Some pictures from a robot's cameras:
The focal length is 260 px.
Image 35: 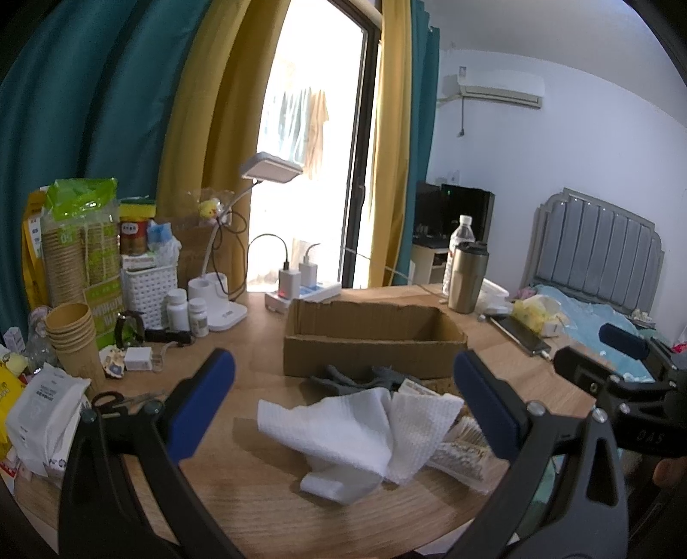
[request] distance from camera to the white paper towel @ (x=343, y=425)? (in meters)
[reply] 0.231
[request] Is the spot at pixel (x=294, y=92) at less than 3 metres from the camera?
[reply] Yes
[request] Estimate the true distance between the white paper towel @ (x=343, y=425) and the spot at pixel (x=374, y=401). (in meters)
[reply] 0.044
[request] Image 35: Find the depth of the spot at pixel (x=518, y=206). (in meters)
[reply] 1.820
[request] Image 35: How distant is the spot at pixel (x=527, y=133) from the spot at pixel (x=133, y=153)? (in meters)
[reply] 2.611
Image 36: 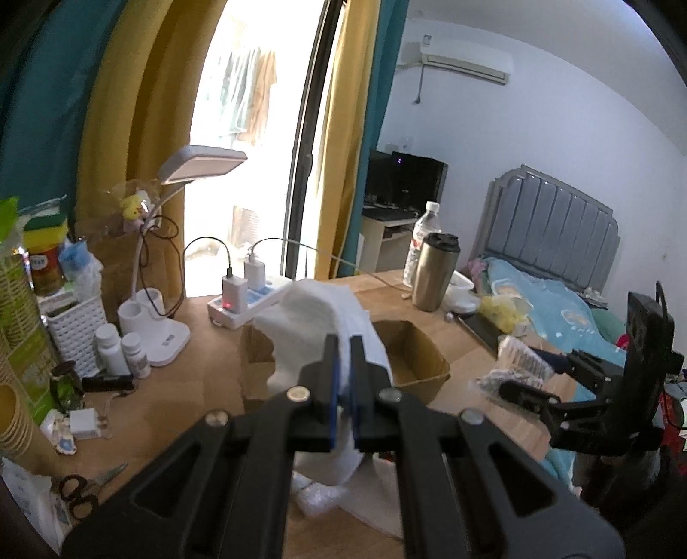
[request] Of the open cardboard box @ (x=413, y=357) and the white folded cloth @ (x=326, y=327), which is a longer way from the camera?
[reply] open cardboard box
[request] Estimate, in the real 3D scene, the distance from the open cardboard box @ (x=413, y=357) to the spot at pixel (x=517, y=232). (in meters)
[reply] 2.114
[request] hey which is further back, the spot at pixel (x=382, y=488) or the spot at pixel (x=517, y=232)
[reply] spot at pixel (x=517, y=232)
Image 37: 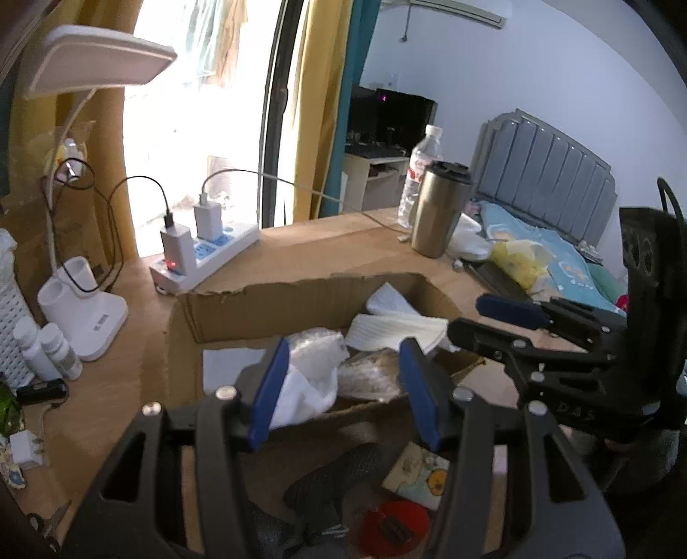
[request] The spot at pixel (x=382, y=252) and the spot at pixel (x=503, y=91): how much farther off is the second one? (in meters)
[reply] 0.930
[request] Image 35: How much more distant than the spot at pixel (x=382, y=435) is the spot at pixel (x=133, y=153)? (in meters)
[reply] 0.203
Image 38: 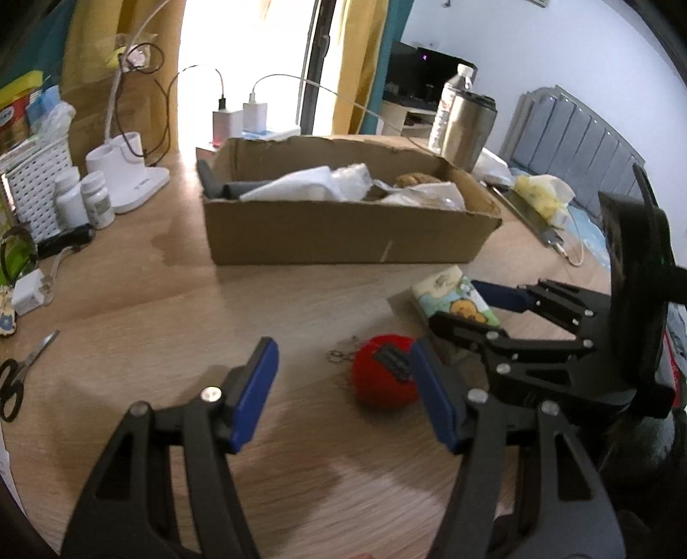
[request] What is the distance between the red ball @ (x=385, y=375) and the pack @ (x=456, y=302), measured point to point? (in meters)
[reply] 0.079
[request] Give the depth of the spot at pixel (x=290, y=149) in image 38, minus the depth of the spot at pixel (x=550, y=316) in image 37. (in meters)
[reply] 0.107
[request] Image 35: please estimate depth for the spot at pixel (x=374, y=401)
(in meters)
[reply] 0.253
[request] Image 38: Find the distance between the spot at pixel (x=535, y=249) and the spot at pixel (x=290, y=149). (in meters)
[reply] 0.368
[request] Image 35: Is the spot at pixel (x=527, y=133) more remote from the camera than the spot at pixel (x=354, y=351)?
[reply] Yes
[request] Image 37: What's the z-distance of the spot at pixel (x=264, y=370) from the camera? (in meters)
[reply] 0.092
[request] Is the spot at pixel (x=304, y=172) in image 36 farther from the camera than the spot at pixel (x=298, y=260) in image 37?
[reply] Yes
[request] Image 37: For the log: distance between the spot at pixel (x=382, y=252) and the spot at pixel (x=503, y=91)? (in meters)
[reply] 2.082
